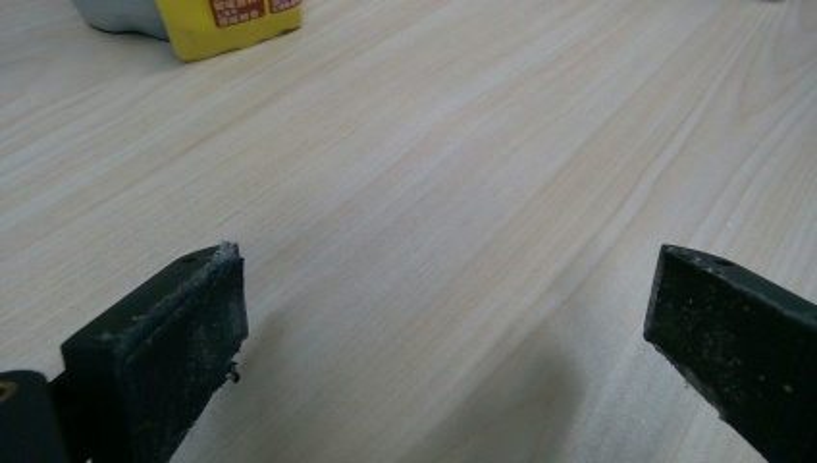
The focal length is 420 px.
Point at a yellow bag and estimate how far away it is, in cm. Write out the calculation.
Location: (214, 26)
Endpoints: (168, 30), (286, 30)
Span in pixels = 286 - 168 = 118 px
True span ~ 3.9 cm
Distance = focal length * true span / span in pixels = 420 * 3.9 / 118 = 13.9 cm
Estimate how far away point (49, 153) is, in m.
0.121
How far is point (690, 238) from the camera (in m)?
0.133
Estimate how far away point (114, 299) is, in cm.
10.4
